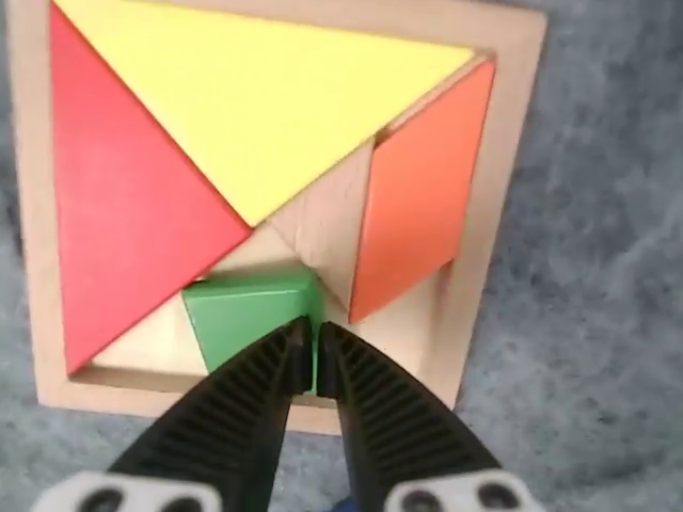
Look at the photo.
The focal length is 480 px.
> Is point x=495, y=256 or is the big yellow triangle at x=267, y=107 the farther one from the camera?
Point x=495, y=256.
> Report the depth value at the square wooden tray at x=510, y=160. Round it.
0.12 m.
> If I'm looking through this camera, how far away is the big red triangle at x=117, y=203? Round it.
0.12 m.
